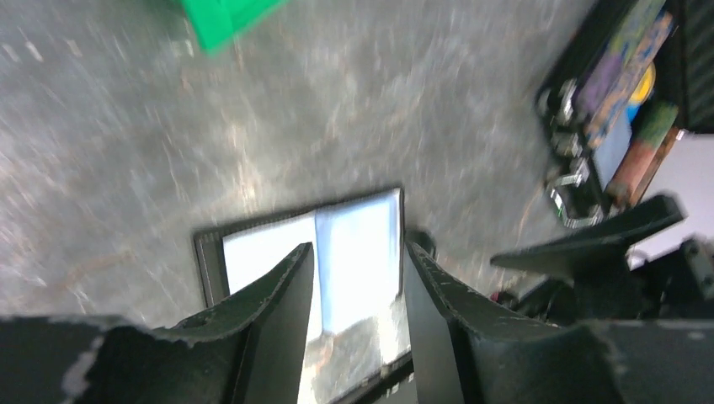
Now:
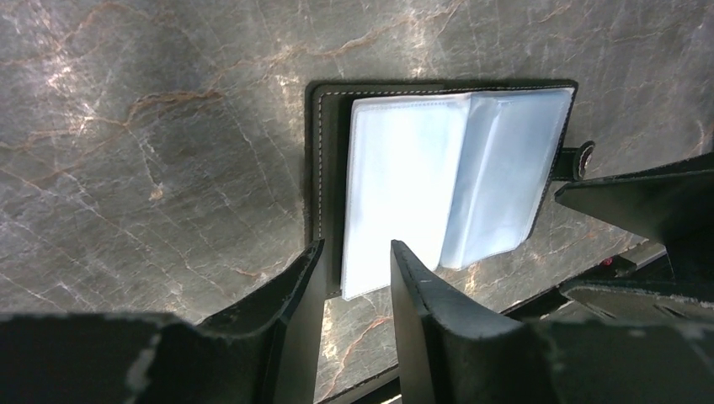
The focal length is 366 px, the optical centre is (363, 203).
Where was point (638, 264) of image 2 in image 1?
[520, 296]
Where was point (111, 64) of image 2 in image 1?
[53, 250]
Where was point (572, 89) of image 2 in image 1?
[399, 189]
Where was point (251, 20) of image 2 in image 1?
[145, 205]
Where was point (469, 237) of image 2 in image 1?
[341, 306]
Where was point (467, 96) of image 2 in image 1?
[312, 213]
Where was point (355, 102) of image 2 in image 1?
[224, 238]
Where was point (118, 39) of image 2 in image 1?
[57, 236]
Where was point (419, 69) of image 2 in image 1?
[273, 204]
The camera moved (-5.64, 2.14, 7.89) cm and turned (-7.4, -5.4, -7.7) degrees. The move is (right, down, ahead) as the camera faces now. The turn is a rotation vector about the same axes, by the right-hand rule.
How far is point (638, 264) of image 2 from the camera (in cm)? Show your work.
Match in image 1: (520, 296)
Lens distortion: small
Corrected for the turn = (520, 296) rotated by (7.4, 5.4, 7.7) degrees = (546, 273)
Shift in x = 546 − 638 = -92 px
Pixels from centre = 546 − 363 = 183 px
Depth = (focal length × move right − pixels from centre × move ahead) / shift = (366 × (-5.64) − 183 × 7.89) / (-92) = (-2064.24 − 1443.87) / (-92) = -3508.11 / (-92) = 38.1 cm
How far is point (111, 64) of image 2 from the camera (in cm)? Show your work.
Match in image 1: (53, 250)
Lens distortion: small
Corrected for the turn = (53, 250) rotated by (7.4, 5.4, 7.7) degrees = (108, 164)
Shift in y = 164 − 64 = 100 px
Pixels from centre = 164 − 203 = -39 px
Depth = (focal length × move down − pixels from centre × move ahead) / shift = (366 × 2.14 − (-39) × 7.89) / 100 = (783.24 − (-307.71)) / 100 = 1090.95 / 100 = 10.9 cm
